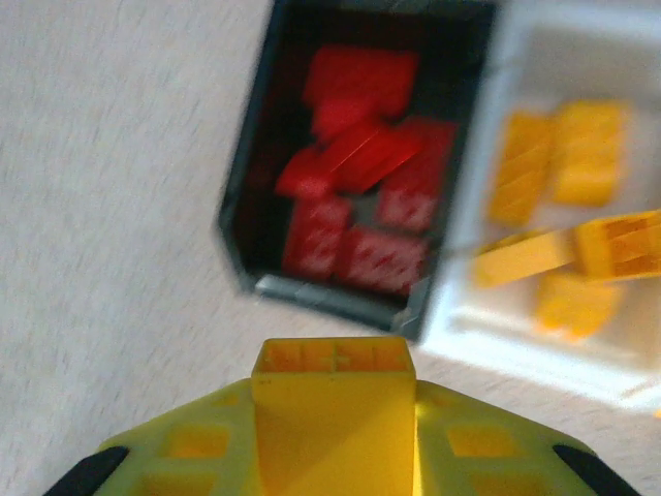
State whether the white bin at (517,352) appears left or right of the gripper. right
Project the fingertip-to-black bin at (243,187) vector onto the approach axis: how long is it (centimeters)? 15 centimeters
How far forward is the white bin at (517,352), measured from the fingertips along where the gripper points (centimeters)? 10 centimeters
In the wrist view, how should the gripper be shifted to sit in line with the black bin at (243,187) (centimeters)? left by 5 centimeters / up by 1 centimeter
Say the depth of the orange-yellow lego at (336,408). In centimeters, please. 8 centimeters
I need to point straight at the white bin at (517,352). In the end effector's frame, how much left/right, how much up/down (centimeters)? right by 10 centimeters / down by 7 centimeters
